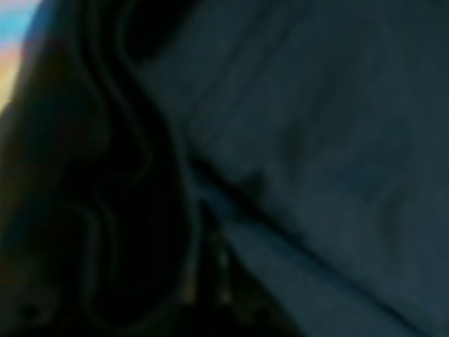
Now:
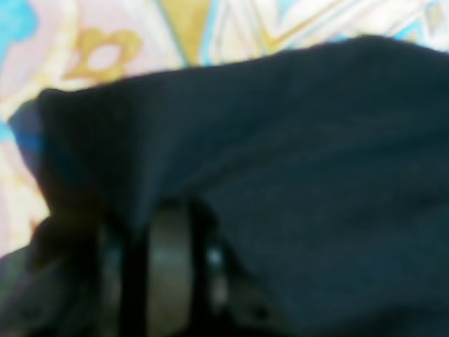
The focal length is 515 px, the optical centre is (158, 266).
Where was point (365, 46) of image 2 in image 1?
out of view
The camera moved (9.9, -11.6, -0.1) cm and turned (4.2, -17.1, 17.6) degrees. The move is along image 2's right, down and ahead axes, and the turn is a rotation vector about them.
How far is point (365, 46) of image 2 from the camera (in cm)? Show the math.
Match in image 1: out of view, so can't triangulate
Depth by eye ≈ 13.3 cm
